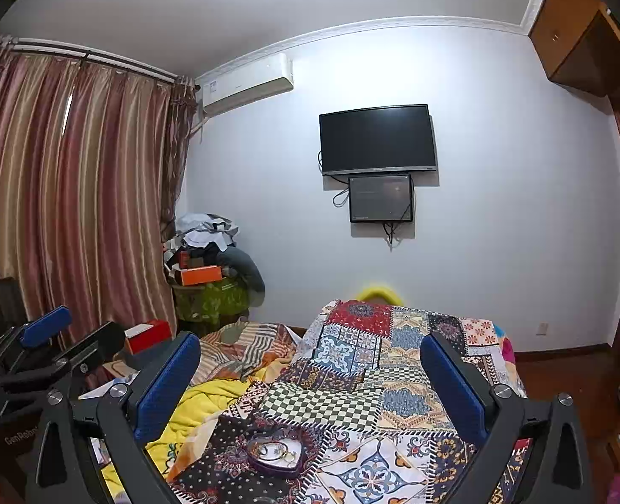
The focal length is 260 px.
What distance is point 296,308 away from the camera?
1.930 metres

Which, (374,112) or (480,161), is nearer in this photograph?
(480,161)

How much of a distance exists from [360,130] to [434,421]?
62.09 inches

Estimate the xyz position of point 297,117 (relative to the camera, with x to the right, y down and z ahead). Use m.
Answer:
(-0.089, -0.977, 1.733)

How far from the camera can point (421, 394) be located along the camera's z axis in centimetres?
53.4

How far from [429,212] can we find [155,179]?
2036 mm

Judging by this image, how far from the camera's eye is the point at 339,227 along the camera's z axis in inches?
67.82

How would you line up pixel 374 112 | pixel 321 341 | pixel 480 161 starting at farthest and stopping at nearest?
pixel 374 112 > pixel 480 161 > pixel 321 341

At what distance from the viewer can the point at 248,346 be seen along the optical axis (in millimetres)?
1148

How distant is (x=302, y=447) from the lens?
36.4 cm

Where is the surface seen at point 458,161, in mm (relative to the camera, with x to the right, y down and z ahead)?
(912, -569, 1364)

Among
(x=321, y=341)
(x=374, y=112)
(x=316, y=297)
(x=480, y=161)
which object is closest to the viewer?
(x=321, y=341)

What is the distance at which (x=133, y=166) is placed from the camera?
1.597 metres

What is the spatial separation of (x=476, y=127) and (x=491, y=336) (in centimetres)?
128.5

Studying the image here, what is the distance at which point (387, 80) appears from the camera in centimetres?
145.0

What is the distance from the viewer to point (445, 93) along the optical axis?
131.7 centimetres

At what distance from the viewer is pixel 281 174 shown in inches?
72.05

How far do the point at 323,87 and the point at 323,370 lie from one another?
1.791m

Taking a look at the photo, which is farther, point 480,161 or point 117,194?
point 117,194

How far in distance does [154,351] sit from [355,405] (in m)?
1.068

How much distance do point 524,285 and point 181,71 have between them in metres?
3.271

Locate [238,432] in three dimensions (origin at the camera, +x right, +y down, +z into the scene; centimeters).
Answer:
(-14.4, 36.1, 42.1)

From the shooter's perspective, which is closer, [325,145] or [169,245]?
[325,145]
